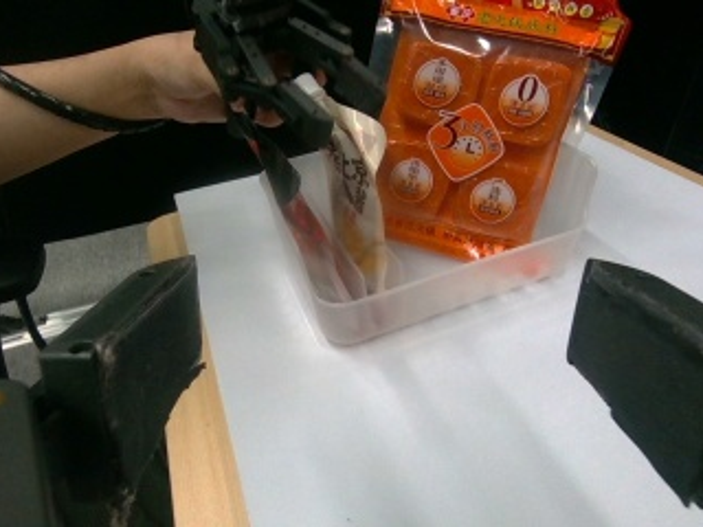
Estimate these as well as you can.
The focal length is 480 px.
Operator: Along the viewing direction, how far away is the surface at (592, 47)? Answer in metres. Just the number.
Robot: 0.355
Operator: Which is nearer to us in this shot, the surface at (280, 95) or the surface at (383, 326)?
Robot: surface at (280, 95)
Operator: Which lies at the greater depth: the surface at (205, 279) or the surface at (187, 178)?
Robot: surface at (187, 178)
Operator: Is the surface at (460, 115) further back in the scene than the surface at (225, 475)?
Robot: yes
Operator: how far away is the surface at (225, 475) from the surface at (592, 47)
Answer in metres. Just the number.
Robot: 0.389
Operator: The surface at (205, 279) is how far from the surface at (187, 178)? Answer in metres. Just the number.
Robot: 1.184
